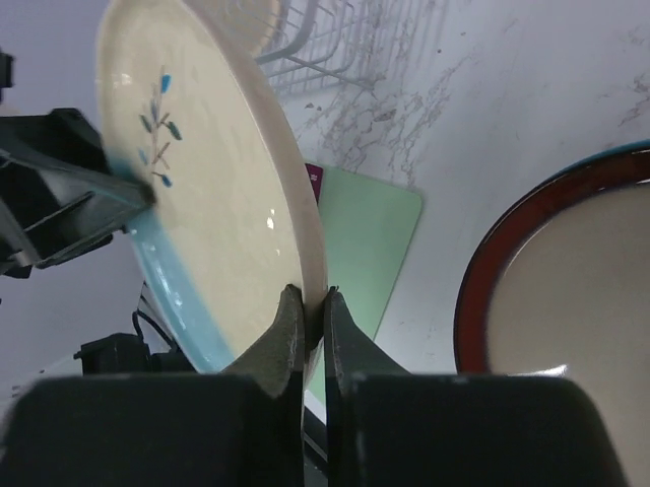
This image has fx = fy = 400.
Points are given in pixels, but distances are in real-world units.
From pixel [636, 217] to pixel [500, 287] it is 81 mm.
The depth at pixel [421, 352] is 311 mm.
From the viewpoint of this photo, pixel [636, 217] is 208 mm away.
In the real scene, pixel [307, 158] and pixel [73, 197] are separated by 268 mm, point to point.
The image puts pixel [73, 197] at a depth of 235 mm.
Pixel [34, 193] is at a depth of 240 mm.
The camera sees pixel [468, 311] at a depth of 255 mm.
